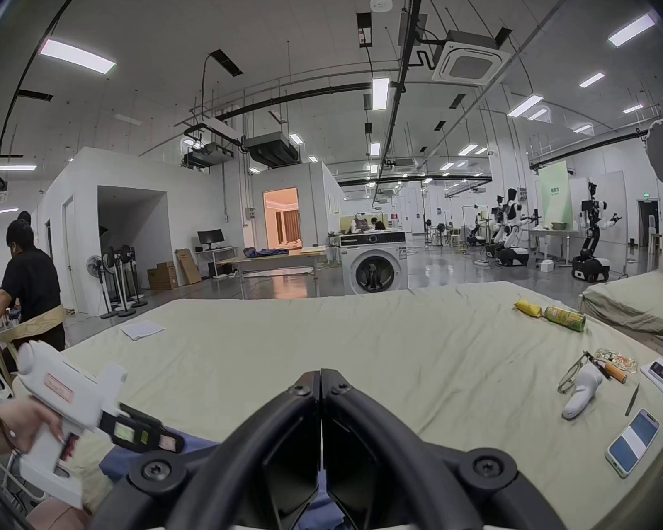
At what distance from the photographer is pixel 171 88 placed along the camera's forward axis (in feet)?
13.638

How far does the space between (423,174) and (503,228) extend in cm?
454.9

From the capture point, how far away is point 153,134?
5.924 m

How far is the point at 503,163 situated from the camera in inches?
206.90

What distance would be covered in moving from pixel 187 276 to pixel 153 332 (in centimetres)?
507.5

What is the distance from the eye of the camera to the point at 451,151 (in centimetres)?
769.1

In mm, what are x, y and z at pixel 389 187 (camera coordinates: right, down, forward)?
(2057, -2760, 7969)

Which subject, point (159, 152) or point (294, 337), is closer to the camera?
point (294, 337)

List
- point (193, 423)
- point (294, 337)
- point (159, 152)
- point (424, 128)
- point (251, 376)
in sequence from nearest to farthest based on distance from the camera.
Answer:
1. point (193, 423)
2. point (251, 376)
3. point (294, 337)
4. point (159, 152)
5. point (424, 128)

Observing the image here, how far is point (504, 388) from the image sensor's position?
0.347 m

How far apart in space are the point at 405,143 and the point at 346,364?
9.827 meters

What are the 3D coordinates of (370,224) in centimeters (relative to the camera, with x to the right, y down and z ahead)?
(119.2, -122.9, 708.0)

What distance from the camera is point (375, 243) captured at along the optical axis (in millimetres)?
2041

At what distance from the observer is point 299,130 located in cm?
832.8

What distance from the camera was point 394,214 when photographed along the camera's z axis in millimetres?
7969

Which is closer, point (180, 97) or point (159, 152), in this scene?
point (180, 97)

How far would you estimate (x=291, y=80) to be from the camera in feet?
16.788

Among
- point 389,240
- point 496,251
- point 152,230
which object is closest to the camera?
point 389,240

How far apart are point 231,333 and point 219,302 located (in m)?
0.506

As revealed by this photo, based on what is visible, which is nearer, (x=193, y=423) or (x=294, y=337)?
(x=193, y=423)

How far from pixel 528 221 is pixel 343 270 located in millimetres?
4381

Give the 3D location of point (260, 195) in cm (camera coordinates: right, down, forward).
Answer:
(-225.4, -221.1, 707.4)

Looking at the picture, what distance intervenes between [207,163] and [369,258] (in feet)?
20.437
